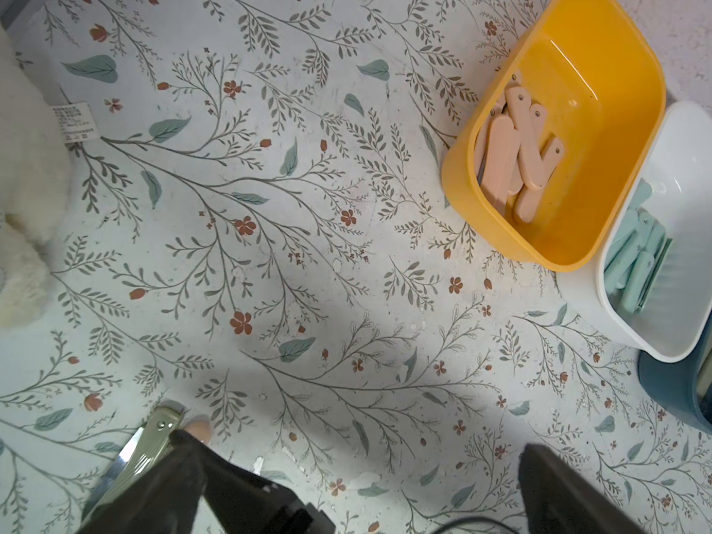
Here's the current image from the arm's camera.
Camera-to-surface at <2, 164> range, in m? 0.197
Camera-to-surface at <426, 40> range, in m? 0.339
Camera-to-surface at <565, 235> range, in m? 0.354
